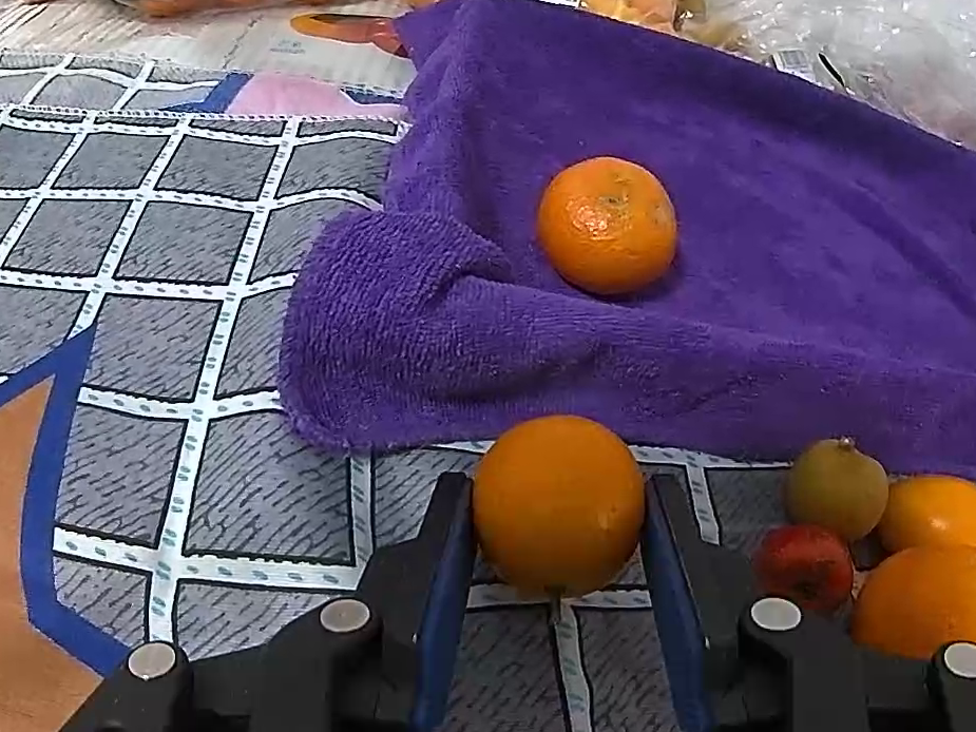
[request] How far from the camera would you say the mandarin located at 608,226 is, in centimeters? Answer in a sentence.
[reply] The camera is separated from the mandarin located at 608,226 by 17.6 centimeters.
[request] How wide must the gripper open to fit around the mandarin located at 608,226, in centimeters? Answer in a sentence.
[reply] The real width of the mandarin located at 608,226 is roughly 3.9 centimeters.
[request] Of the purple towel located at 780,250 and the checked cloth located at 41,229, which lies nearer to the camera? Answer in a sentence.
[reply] Looking at the purple towel located at 780,250 and the checked cloth located at 41,229, what sits nearer the lens is the checked cloth.
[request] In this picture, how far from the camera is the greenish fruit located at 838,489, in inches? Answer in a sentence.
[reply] From the viewpoint of this photo, the greenish fruit located at 838,489 is 5.7 inches away.
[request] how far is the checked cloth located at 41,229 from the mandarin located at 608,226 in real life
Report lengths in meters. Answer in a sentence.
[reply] The estimated distance from the checked cloth located at 41,229 to the mandarin located at 608,226 is 0.175 meters.
